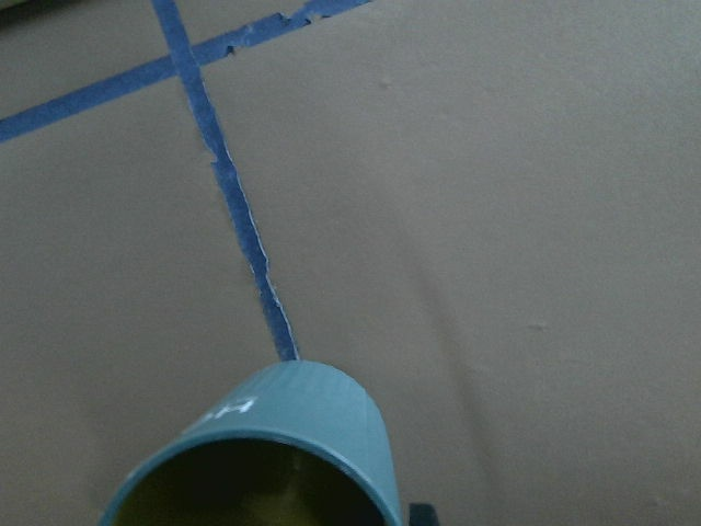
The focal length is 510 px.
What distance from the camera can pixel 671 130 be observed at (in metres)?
0.22

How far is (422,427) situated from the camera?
22.3 cm

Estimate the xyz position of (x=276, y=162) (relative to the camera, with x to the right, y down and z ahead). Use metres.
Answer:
(-0.033, -0.044, 0.224)

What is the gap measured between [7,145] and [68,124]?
3.0 centimetres

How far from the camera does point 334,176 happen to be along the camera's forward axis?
22.3cm

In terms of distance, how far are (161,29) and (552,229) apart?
194 mm

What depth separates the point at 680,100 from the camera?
220mm

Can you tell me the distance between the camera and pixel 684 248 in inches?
8.66

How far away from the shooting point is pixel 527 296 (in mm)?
222

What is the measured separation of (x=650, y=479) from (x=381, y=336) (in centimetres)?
13.2

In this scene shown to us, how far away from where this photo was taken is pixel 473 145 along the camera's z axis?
22.2 cm

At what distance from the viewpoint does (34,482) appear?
0.23 metres

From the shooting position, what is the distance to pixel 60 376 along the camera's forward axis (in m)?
0.23

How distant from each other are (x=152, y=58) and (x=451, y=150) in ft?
0.46

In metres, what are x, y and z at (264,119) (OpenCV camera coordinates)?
(-0.039, -0.062, 0.224)

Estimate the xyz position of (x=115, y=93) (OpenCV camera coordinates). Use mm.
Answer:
(-105, -75, 225)

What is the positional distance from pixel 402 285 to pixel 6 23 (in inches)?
8.40

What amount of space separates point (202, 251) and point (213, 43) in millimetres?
92
